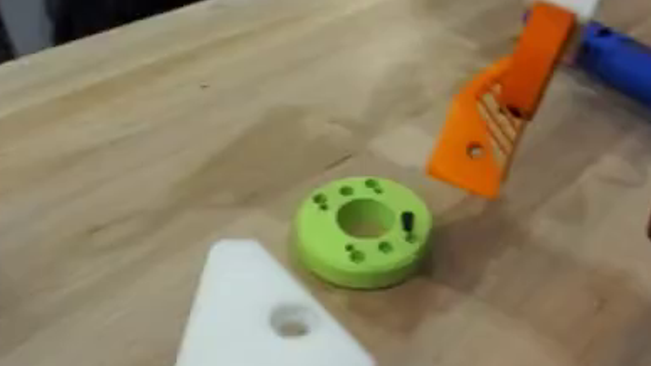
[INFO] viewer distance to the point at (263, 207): 432 mm
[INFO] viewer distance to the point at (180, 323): 358 mm
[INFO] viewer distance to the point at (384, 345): 343 mm
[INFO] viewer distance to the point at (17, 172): 466 mm
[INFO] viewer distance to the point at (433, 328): 351 mm
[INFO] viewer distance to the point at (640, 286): 372 mm
